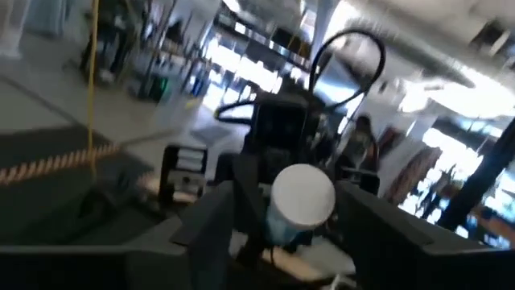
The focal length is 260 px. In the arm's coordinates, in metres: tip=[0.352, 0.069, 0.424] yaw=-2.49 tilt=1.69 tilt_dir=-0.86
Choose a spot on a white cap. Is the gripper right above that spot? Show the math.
White cap: pixel (302, 196)
Spot straight below the gripper: (283, 193)
Gap right in the image ≈ 0.007 m
Gap up in the image ≈ -0.002 m
Image right, in the arm's axes = (cos(yaw), sin(yaw)) = (cos(-2.49), sin(-2.49)) = (-0.795, -0.606)
Image up, in the arm's axes = (-sin(yaw), cos(yaw)) = (0.606, -0.795)
Move = gap right × image right + gap up × image up = 0.007 × (-0.795, -0.606) + (-0.002) × (0.606, -0.795) = (-0.007, -0.003) m
Goal = tip + move = (0.352, 0.069) + (-0.007, -0.003) = (0.345, 0.066) m
Length of the move = √((-0.007)² + (-0.003)²) = 0.008 m
Lined up (within 0.02 m)? 0.008 < 0.02, so yes
